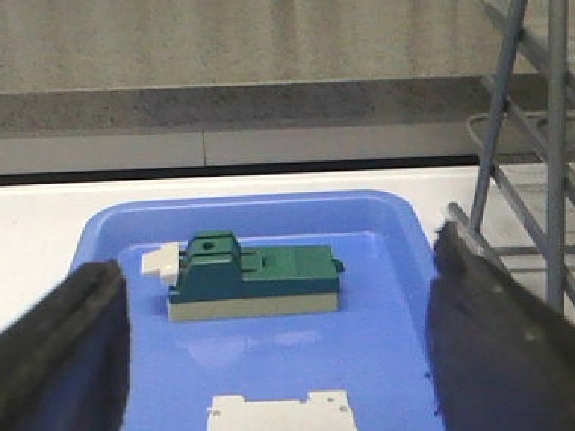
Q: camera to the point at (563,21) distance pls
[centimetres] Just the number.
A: 39.5
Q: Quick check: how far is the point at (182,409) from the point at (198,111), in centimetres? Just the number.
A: 31.6
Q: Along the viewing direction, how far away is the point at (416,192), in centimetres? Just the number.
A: 68.9
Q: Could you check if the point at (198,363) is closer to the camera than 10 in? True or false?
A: false
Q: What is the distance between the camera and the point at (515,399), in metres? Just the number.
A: 0.093
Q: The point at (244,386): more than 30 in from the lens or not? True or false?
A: false
